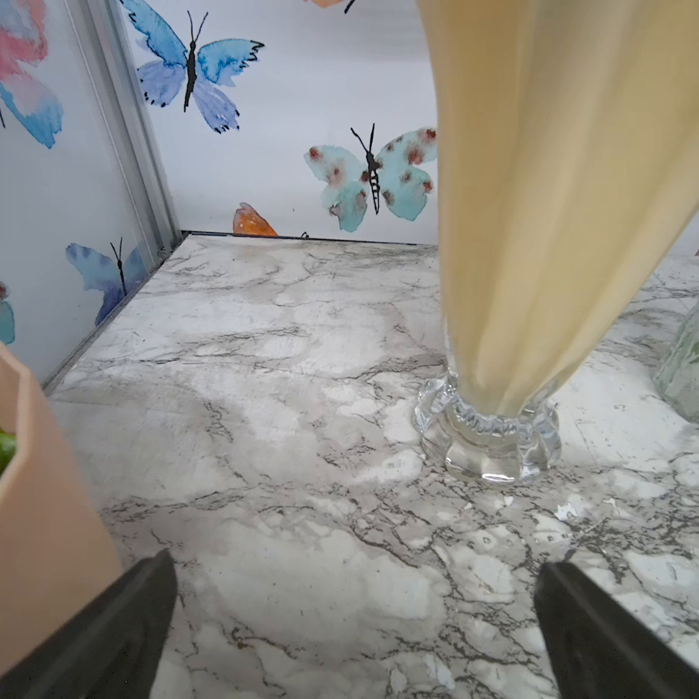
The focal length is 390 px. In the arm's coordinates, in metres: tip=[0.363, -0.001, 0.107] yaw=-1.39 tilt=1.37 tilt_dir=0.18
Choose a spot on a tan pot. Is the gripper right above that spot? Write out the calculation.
Tan pot: at (35, 561)
Going straight down, the gripper lands at: (350, 698)
Error right in the picture: about -0.077 m
Error up in the picture: about 0.002 m
Picture right, in the arm's axes = (cos(yaw), sin(yaw)) = (cos(-1.39), sin(-1.39)) = (0.180, -0.984)
Picture up, in the arm's axes = (-sin(yaw), cos(yaw)) = (0.984, 0.180)
Move = error right * picture right + error up * picture up = -0.077 * (0.180, -0.984) + 0.002 * (0.984, 0.180) = (-0.012, 0.076) m
Target = tip + move = (0.363, -0.001) + (-0.012, 0.076) = (0.351, 0.075) m
Length of the move = sqrt((-0.012)^2 + 0.076^2) = 0.077 m
Lined up (within 0.02 m)? 0.077 >= 0.02, so no
